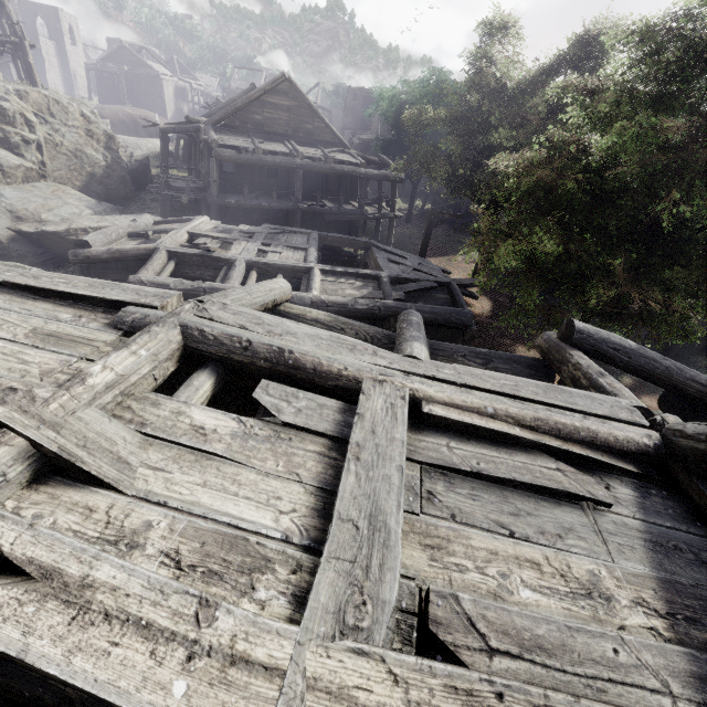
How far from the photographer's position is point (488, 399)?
9.72ft

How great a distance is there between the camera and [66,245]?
1462cm

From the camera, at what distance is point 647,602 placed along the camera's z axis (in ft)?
6.19

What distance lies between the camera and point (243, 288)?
445 cm

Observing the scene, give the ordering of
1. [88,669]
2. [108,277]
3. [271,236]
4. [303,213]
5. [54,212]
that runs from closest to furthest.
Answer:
[88,669], [108,277], [271,236], [54,212], [303,213]

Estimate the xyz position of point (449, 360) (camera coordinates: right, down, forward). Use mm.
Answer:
(1495, 112, 5531)

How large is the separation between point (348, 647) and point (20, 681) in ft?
4.60

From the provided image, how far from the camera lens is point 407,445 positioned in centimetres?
260

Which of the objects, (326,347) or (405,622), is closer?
(405,622)

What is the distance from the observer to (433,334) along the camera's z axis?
9750 mm

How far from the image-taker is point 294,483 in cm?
223

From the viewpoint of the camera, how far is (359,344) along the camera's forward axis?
11.4ft

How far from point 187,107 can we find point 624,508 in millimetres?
76713

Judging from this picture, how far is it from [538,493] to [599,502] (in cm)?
40

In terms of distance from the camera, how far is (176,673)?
4.17 ft

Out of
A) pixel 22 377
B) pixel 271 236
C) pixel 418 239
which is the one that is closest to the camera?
pixel 22 377

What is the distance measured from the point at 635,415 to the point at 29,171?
25.0 m

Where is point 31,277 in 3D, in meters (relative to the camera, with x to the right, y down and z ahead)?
(-3.39, -0.80, 3.72)

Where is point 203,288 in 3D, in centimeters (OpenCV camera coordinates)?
(-369, -159, 872)

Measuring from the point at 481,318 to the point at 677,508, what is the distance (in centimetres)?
1673

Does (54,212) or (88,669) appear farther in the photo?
(54,212)

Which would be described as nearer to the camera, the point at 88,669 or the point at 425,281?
the point at 88,669

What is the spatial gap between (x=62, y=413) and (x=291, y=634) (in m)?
1.87
